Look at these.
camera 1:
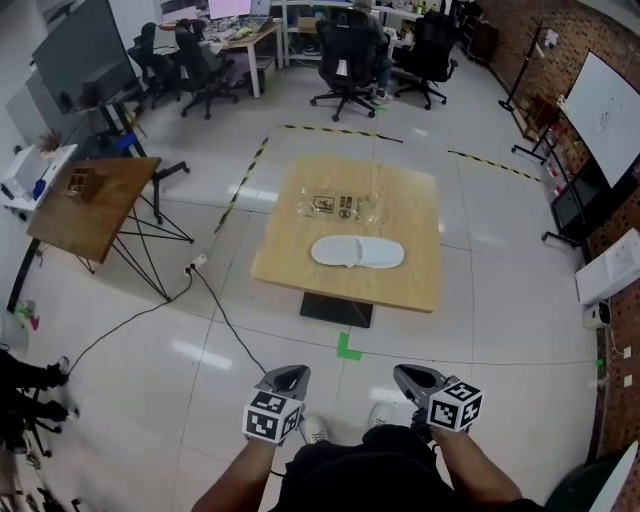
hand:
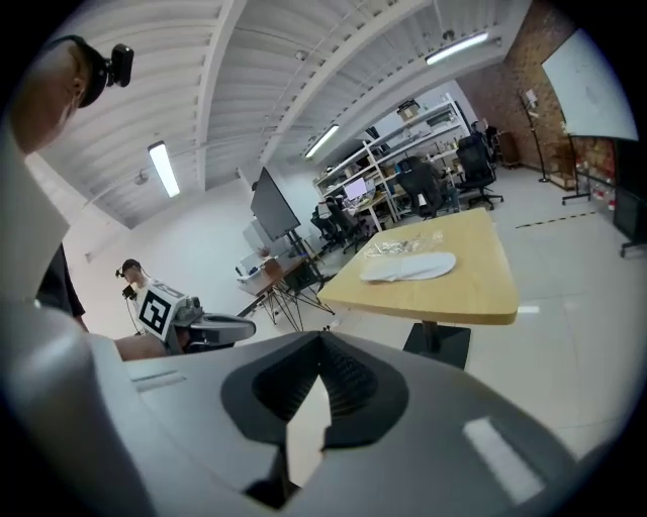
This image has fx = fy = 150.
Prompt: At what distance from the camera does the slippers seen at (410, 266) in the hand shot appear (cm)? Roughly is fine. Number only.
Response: 41

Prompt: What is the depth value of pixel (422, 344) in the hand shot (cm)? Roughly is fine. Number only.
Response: 79

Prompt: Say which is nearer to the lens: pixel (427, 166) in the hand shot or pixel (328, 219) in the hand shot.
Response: pixel (427, 166) in the hand shot

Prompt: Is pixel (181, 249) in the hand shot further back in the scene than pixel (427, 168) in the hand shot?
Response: Yes

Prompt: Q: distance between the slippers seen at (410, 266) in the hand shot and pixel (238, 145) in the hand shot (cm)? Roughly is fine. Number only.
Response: 332

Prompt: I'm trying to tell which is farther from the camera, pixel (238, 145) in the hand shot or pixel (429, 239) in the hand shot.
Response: pixel (238, 145) in the hand shot

